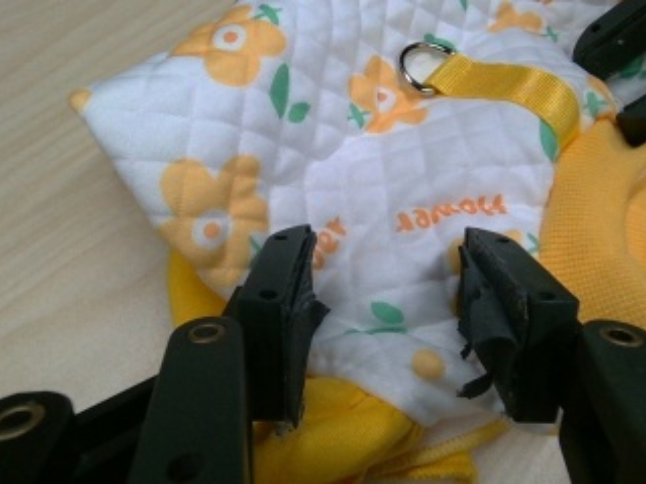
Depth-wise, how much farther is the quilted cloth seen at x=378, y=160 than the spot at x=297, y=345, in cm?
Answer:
~3.7 centimetres.
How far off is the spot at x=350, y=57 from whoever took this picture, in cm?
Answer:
~13.4 centimetres.
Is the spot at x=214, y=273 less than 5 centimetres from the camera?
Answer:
No.
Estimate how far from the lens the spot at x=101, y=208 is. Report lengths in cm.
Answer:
~14.0 centimetres.
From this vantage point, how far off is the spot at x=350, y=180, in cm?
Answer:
~11.2 centimetres.
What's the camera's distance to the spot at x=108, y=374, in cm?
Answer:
~11.6 centimetres.
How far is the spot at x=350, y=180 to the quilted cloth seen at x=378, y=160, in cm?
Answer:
~1.0 centimetres.
